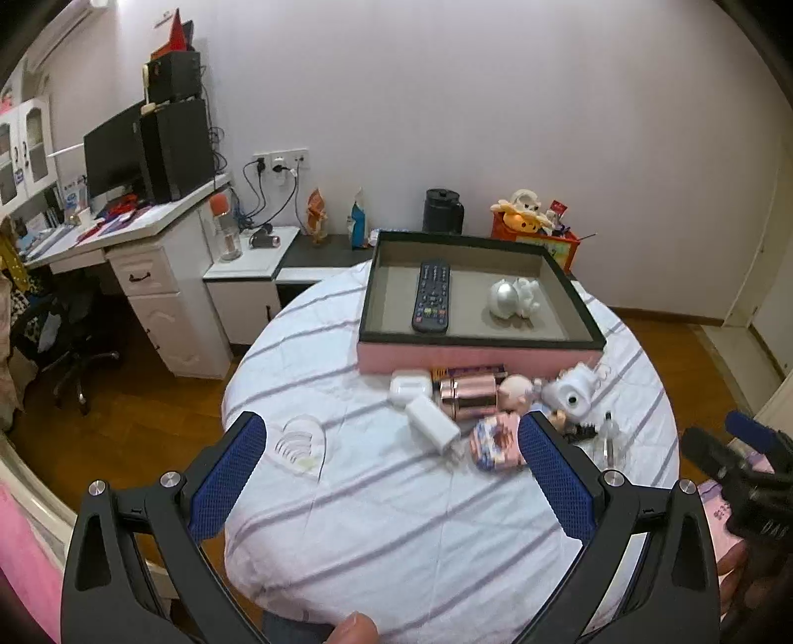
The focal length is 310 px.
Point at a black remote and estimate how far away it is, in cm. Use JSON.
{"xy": [431, 295], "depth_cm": 40.4}
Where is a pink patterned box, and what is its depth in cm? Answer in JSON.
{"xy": [496, 442], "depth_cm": 24.6}
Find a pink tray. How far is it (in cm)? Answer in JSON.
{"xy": [475, 358], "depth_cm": 30.5}
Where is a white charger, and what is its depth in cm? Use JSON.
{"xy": [431, 423], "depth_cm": 24.5}
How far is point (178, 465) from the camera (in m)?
0.862
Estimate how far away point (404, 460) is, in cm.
25.0
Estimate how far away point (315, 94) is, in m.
0.890
